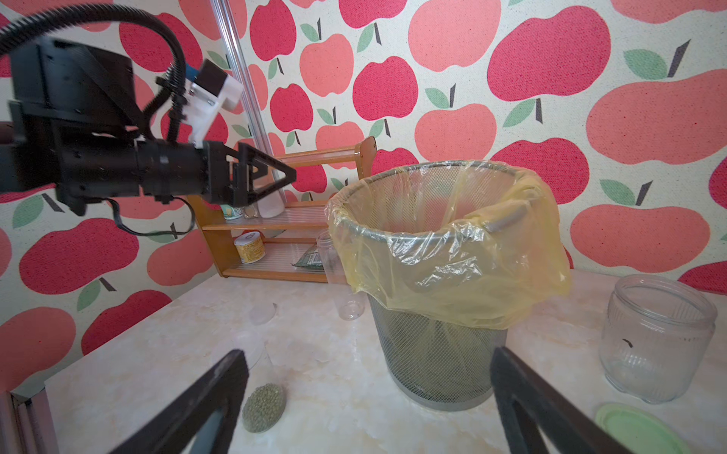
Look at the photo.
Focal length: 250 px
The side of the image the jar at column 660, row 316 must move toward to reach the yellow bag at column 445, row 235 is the left.
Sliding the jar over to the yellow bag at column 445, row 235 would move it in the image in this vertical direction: up.
